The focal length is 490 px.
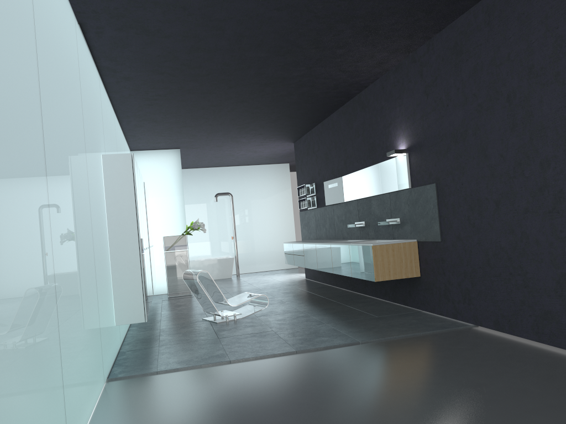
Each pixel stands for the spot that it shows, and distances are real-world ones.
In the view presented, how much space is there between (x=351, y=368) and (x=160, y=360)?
2.31 m

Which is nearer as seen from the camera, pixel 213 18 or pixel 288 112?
pixel 213 18

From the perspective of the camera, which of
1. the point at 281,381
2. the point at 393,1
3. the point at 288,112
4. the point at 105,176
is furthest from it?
the point at 288,112

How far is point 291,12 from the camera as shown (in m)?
5.41

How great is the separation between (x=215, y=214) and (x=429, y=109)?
36.5ft

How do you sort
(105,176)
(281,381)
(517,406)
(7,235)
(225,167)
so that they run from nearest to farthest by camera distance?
(7,235) → (517,406) → (281,381) → (105,176) → (225,167)

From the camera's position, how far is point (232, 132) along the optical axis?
37.6 ft

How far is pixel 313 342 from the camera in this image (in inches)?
235

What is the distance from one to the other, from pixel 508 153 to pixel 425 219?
6.29ft

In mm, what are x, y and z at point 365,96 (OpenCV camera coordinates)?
(1477, -2260, 8757)

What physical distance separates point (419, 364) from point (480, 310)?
1684mm

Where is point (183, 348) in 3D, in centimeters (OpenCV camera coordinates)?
(-128, 161, 628)

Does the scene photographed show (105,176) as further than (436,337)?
Yes

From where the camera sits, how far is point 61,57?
4071 mm

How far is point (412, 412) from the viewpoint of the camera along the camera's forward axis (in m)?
3.60

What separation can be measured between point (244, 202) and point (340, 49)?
1082cm

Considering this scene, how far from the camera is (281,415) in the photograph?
3.76 metres

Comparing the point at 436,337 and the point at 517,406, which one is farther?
the point at 436,337

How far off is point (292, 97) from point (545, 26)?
4853 millimetres

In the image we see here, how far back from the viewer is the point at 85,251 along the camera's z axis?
4.47m

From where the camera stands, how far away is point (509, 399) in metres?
3.69

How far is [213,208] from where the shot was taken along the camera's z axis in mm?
16902

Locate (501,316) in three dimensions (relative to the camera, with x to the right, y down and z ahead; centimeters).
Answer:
(251, 107, 562)
